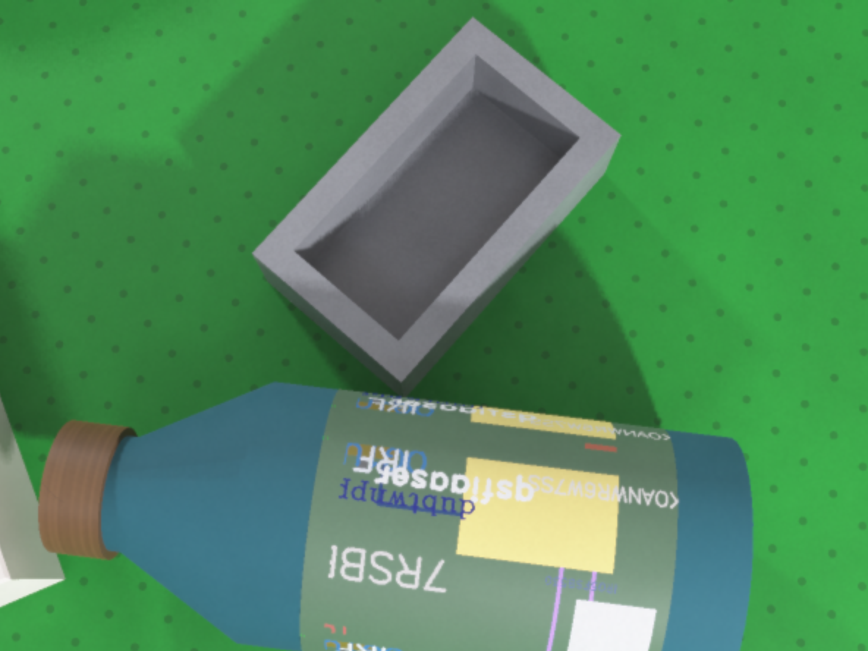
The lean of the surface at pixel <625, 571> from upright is 82°.
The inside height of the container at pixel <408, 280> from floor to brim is 0.8in.
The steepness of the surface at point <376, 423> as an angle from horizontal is 44°.
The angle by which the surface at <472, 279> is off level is 0°.
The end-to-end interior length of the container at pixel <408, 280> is 2.6in.
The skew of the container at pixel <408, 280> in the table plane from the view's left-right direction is 49°.
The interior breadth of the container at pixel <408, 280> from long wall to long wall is 1.3in.
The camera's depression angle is 77°.
